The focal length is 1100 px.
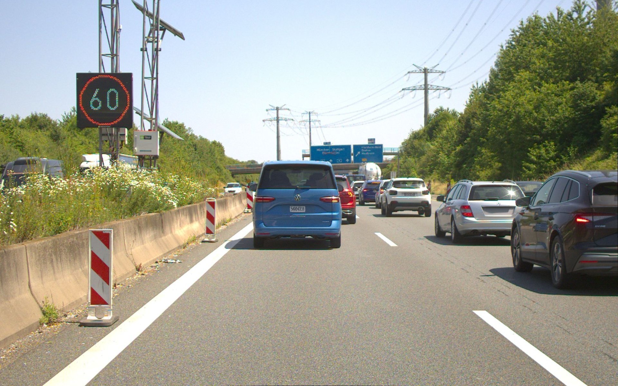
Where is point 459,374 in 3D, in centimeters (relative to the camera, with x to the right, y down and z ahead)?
(118, 143, 855)

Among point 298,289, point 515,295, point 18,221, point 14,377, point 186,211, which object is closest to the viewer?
point 14,377

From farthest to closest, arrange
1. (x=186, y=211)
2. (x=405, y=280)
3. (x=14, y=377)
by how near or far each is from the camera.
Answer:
(x=186, y=211) > (x=405, y=280) > (x=14, y=377)

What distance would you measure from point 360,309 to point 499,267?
6.28 metres

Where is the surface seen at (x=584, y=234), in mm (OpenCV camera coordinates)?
(3534, 568, 14043)

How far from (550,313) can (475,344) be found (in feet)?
8.63

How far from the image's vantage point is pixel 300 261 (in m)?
19.5

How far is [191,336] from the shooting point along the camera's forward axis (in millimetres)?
10417

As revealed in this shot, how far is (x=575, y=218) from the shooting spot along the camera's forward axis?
48.0ft

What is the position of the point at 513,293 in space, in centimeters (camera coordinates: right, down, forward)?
(268, 134, 1428)

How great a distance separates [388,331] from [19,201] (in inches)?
178

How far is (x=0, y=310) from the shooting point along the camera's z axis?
9825 mm

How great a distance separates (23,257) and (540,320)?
18.0 ft

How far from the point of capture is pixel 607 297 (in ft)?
45.3

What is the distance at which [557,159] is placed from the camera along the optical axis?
7508 centimetres

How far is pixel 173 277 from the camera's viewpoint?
16307 mm

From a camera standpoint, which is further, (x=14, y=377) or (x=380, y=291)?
(x=380, y=291)

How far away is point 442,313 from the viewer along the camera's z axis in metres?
12.2

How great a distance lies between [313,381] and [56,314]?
394 centimetres

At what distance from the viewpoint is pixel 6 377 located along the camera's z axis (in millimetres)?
8331

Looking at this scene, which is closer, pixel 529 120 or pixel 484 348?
pixel 484 348

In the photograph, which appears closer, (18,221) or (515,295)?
(18,221)

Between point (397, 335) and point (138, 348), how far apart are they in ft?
8.26
